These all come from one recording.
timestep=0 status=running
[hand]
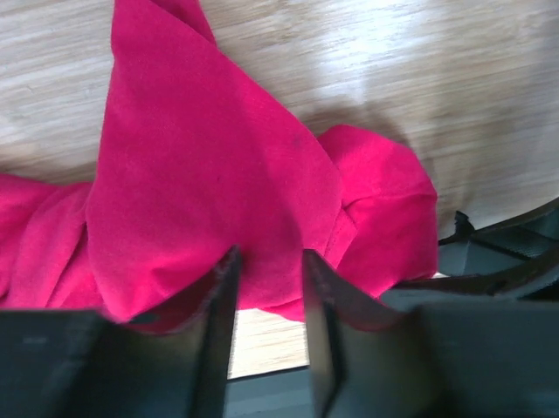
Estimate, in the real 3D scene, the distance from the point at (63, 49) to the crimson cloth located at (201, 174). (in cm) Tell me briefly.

Straight line: 7.9 centimetres.

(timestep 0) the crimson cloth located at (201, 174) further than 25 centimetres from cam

No

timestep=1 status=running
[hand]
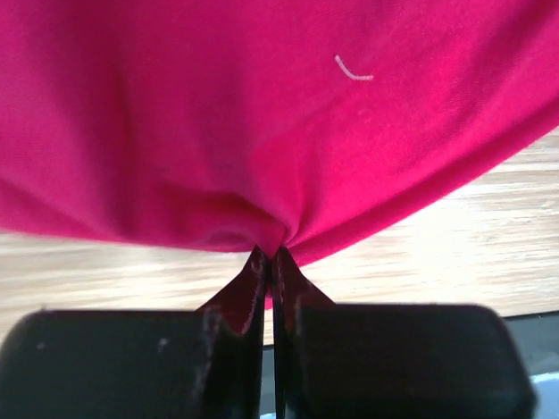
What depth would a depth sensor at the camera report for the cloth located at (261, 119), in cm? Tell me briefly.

Looks like 11.5 centimetres.

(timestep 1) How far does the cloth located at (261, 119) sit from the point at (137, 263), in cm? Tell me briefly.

Around 8.4 centimetres, point to point.

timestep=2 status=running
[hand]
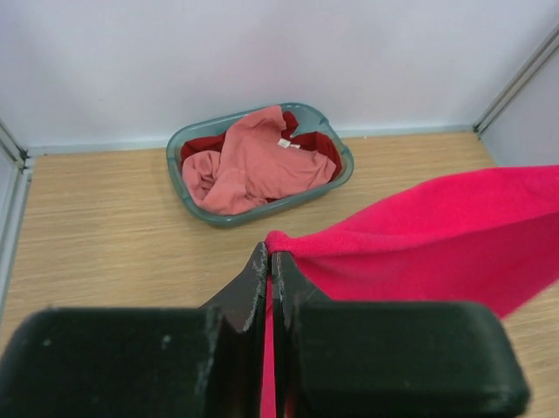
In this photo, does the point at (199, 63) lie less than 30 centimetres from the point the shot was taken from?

No

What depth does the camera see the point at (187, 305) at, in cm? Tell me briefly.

Roughly 60.7 centimetres.

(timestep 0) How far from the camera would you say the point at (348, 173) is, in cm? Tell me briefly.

About 16.4 centimetres.

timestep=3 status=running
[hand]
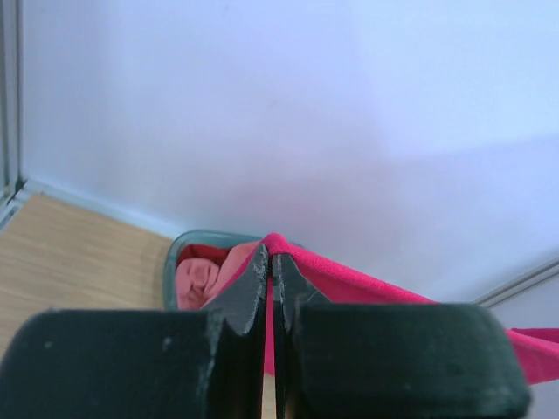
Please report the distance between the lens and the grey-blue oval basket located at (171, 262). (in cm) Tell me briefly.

Approximately 65.3 centimetres.

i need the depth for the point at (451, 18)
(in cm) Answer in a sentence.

The camera is 47.4 centimetres from the point at (451, 18).

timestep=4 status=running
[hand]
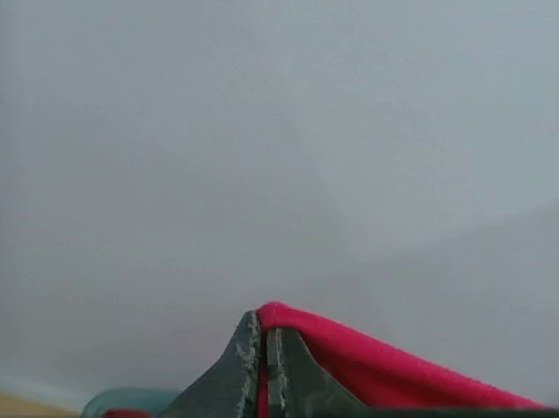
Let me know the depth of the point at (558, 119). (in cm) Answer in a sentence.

That's 77.1 centimetres.

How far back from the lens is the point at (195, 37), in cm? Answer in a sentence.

Its depth is about 68.0 centimetres.

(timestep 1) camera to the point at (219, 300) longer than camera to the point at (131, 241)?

No

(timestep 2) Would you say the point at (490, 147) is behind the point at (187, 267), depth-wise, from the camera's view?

Yes

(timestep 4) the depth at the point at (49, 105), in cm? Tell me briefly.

Depth: 69.1 centimetres.

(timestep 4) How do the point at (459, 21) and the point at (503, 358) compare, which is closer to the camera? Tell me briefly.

Going with the point at (459, 21).

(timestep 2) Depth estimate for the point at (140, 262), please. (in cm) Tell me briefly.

Estimated at 63.6 centimetres.

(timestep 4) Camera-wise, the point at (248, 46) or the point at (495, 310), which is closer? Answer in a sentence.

The point at (248, 46) is nearer the lens.

